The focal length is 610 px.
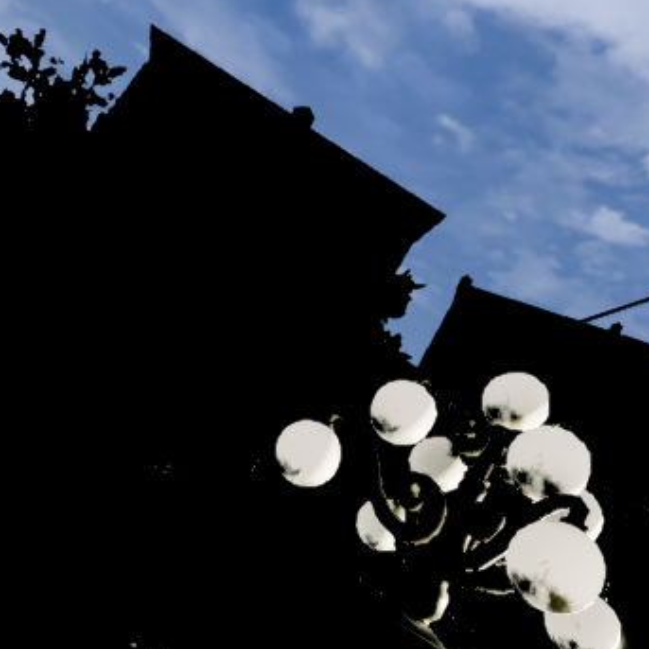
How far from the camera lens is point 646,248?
8909 cm

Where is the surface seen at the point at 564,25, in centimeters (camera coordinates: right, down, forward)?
(2998, -3852, 9043)

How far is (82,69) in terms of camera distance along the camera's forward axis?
522 inches

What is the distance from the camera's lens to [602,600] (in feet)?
8.09

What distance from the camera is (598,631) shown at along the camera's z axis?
2.35 meters

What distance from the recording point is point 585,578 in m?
1.69

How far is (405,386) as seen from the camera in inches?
94.4

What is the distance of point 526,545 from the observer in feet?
5.75

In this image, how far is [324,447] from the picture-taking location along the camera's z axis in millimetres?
2210

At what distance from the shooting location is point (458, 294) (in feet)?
77.8
